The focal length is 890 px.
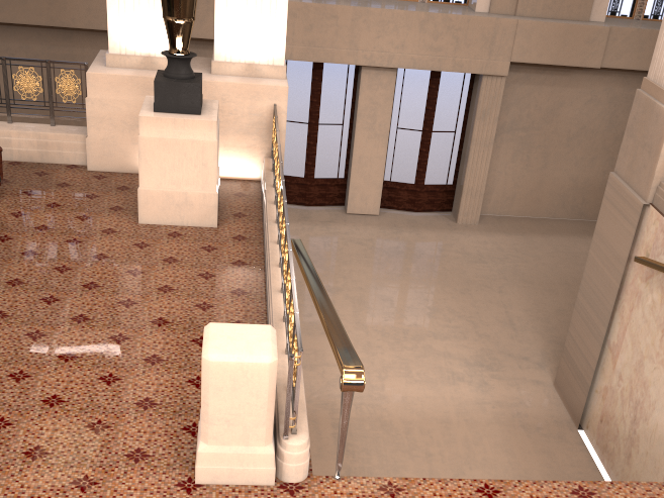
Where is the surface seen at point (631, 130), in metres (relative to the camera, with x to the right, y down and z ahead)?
(3.39, -1.31, 10.47)

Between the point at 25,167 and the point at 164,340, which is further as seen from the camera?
the point at 25,167

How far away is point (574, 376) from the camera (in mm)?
11277

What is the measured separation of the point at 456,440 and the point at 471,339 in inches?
105

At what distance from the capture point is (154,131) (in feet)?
25.6

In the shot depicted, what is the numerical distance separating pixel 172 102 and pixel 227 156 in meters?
1.50

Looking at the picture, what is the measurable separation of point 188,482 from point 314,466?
17.1 feet

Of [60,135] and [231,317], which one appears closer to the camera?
[231,317]

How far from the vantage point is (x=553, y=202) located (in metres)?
17.8

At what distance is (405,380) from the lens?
11.8m

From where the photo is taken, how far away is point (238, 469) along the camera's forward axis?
4.78 meters

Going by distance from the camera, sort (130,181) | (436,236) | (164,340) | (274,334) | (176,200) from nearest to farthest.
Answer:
(274,334), (164,340), (176,200), (130,181), (436,236)

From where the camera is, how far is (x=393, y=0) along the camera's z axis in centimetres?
1633

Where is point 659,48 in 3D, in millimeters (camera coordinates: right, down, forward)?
(3538, -2125, 10137)

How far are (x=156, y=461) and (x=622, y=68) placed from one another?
1355 centimetres

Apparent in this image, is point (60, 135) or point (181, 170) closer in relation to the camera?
point (181, 170)

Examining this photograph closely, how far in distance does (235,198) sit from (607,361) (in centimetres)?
486

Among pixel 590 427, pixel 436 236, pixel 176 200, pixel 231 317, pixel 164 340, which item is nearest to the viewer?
pixel 164 340

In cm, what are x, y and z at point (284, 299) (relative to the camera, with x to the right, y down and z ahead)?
(-33, 35, 623)

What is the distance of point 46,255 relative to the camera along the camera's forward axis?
24.1ft

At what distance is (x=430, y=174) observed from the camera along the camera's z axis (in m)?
17.2

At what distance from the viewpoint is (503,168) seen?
17445mm

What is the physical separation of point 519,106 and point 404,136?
7.16 ft
